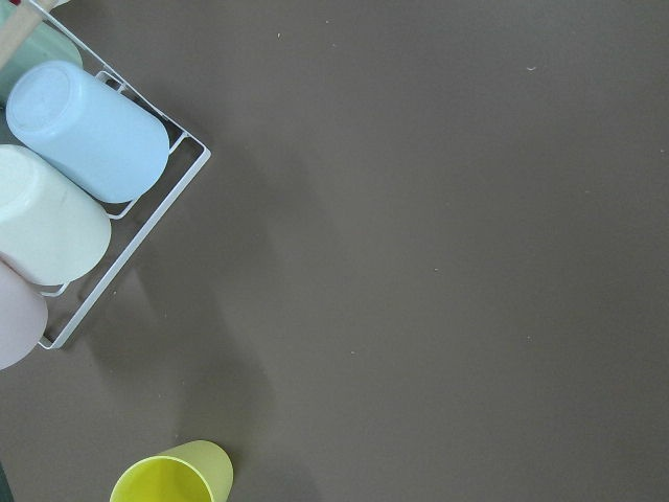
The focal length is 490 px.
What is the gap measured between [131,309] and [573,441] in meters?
0.390

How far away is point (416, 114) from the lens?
43.5cm

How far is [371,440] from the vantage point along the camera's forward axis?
0.404 m

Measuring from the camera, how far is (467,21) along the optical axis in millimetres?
442

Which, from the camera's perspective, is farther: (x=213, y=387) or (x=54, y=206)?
(x=213, y=387)

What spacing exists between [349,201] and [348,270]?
0.061 meters

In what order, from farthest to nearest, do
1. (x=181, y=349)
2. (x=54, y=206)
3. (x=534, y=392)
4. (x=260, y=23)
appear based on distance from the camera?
1. (x=260, y=23)
2. (x=181, y=349)
3. (x=534, y=392)
4. (x=54, y=206)

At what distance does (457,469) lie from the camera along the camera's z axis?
0.397 m

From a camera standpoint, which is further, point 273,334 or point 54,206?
point 273,334

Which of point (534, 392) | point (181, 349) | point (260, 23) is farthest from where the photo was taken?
point (260, 23)

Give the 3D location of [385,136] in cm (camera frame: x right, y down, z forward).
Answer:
(4.5, -10.5, 43.4)

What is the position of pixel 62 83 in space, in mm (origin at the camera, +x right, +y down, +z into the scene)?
(-165, -104, 294)

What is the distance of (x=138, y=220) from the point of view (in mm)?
441

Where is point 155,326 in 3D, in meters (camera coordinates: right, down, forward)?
(-0.159, 0.064, 0.429)

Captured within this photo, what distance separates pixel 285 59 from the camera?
17.70 inches

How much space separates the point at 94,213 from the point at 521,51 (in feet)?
1.251

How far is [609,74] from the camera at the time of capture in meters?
0.426

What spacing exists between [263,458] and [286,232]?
0.633ft

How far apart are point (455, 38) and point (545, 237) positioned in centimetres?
19.7

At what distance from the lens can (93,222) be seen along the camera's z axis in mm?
345

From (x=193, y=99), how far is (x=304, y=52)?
112 millimetres

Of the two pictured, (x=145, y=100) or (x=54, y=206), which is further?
(x=145, y=100)

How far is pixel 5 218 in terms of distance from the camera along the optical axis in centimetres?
29.0
